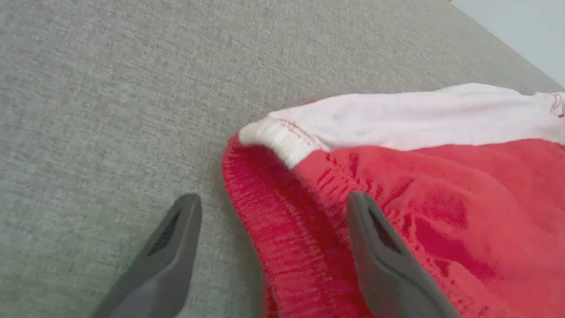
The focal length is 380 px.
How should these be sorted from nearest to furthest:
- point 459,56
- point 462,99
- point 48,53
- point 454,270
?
point 48,53 < point 454,270 < point 462,99 < point 459,56

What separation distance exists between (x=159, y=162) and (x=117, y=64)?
0.128 feet

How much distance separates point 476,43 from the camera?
1.028 ft

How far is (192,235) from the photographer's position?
0.315 feet

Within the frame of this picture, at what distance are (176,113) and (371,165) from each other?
0.08 metres

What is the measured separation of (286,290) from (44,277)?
0.07m

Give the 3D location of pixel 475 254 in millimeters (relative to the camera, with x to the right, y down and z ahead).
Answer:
(76, 38, 151)

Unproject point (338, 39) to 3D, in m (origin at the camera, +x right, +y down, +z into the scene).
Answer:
(0.029, -0.063, 0.205)

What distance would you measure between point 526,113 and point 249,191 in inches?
8.24

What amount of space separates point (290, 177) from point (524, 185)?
147mm

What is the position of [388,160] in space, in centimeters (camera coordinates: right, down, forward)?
(4.3, 0.1, 15.8)

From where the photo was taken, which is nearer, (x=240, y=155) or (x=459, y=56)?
(x=240, y=155)

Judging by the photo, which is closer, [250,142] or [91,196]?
[91,196]

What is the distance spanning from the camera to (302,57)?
0.597 ft

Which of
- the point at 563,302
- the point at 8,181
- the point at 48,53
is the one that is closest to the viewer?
the point at 8,181

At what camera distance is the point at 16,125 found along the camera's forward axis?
104 mm

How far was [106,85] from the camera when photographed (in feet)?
0.41

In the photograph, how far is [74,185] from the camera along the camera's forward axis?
10.5 centimetres

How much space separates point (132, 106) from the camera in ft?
0.41

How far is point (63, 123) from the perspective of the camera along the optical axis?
111 mm

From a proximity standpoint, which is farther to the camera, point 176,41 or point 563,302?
point 563,302

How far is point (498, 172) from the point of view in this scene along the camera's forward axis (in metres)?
0.20

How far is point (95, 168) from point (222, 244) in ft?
0.15
